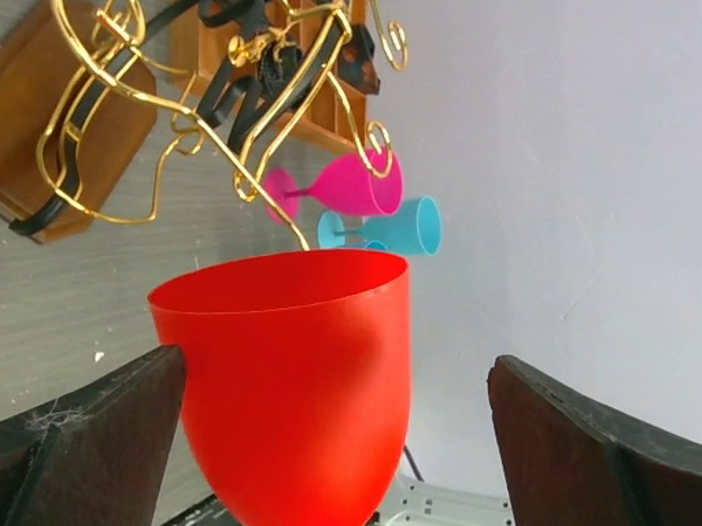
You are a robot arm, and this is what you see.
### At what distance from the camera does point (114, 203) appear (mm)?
That's 519mm.

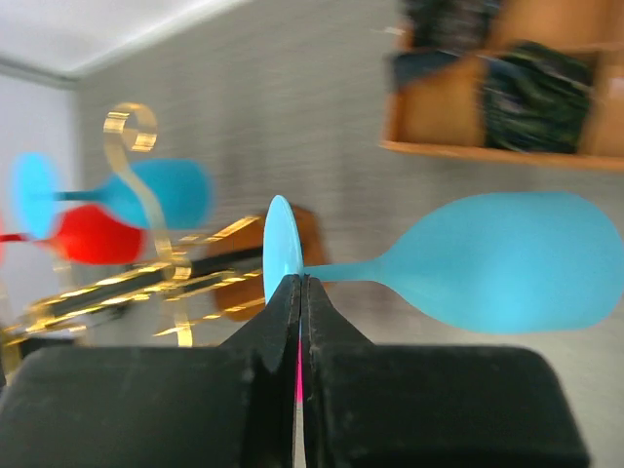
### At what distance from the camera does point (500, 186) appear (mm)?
That's 376mm.

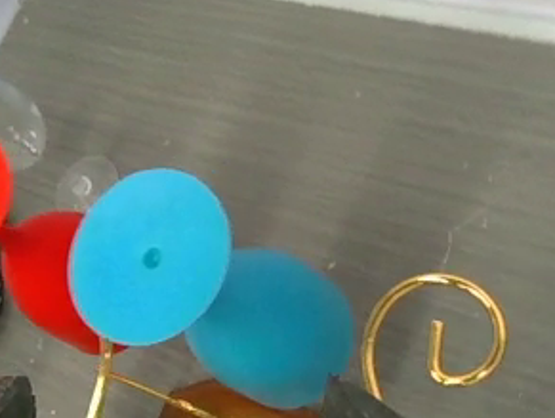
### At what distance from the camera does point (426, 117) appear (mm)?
That's 598mm.

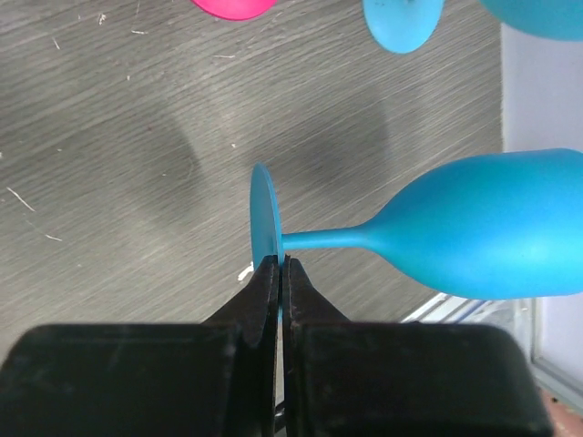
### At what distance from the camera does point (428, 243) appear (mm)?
That's 143mm.

